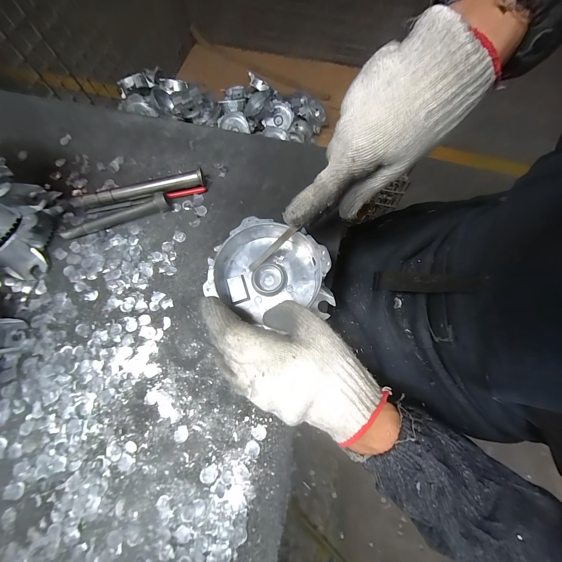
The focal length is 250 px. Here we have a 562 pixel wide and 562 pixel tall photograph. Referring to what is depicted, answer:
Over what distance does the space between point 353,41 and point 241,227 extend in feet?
5.876

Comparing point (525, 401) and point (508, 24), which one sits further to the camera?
point (525, 401)

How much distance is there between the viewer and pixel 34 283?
0.330m

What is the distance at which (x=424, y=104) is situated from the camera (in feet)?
0.585

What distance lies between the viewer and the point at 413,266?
357mm

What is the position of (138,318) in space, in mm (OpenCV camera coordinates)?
(-179, 47, 310)

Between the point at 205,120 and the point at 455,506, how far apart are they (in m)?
1.289

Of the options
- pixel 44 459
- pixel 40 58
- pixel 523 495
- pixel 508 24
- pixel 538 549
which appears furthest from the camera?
pixel 40 58

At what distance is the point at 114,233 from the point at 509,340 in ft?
1.508

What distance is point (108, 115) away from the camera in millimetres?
408

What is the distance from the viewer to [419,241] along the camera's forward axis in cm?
36.2

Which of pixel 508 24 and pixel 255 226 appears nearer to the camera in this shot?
pixel 508 24

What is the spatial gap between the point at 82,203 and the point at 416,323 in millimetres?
483

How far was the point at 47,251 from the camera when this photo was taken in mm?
344

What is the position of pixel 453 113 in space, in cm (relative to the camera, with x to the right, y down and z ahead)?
(12.7, -12.3, 18.1)

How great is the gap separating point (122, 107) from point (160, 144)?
0.933 m

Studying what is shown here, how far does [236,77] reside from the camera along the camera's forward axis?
148.9 cm

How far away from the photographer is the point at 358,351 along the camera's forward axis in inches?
14.12

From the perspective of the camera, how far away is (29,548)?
248 mm

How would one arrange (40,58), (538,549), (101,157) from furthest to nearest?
(40,58) > (101,157) > (538,549)

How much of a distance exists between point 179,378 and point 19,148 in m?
0.459

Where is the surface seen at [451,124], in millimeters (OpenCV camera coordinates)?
(129, -119, 187)

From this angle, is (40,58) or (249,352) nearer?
(249,352)
